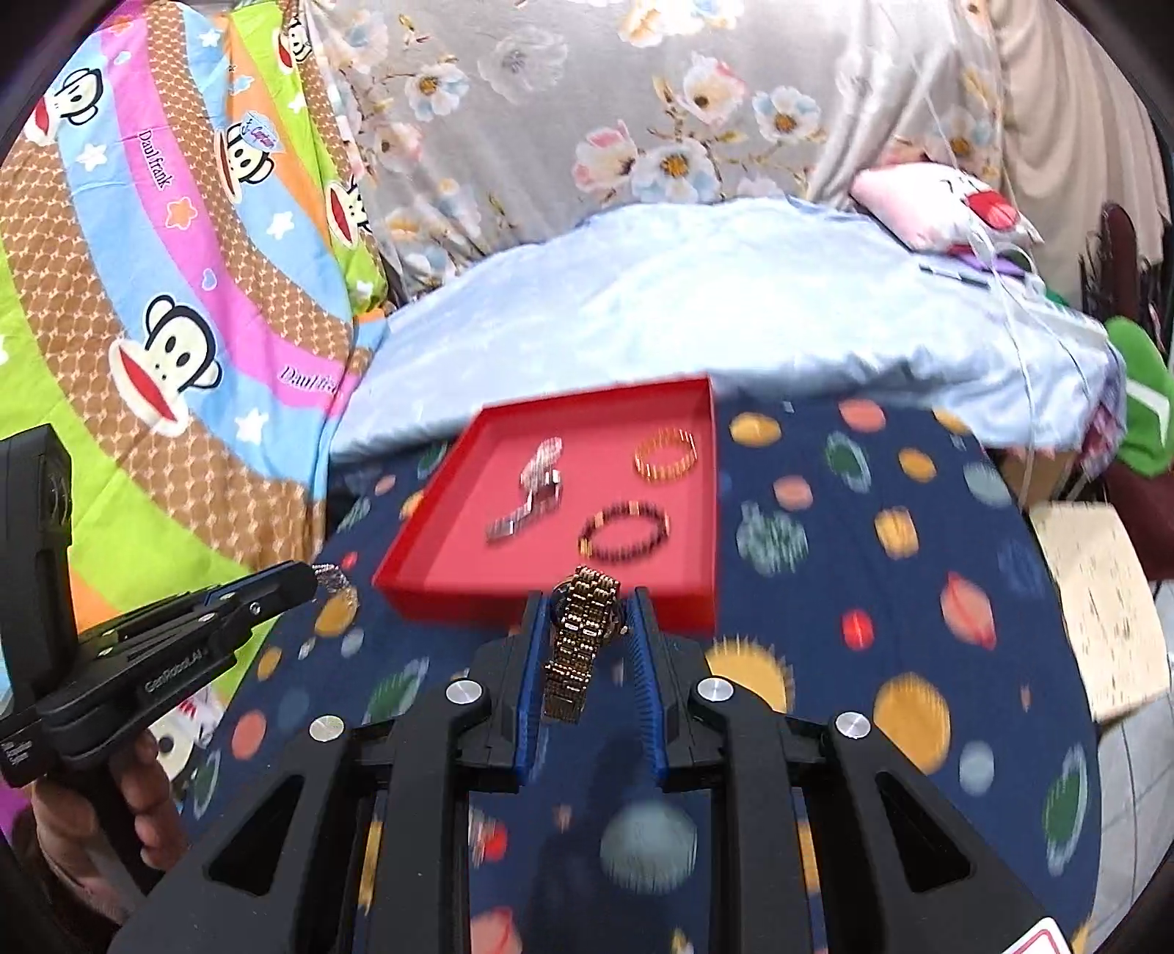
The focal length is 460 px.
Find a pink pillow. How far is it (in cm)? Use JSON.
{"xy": [927, 203], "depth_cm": 58.4}
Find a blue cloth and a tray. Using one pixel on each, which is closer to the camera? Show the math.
Blue cloth: pixel (939, 637), depth ≈ 20.7 cm
Tray: pixel (442, 571), depth ≈ 36.8 cm
Comparison: 20.7 < 36.8
Closer to the camera: blue cloth
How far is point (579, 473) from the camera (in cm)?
41.8
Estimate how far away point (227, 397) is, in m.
0.506
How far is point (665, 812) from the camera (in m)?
0.189
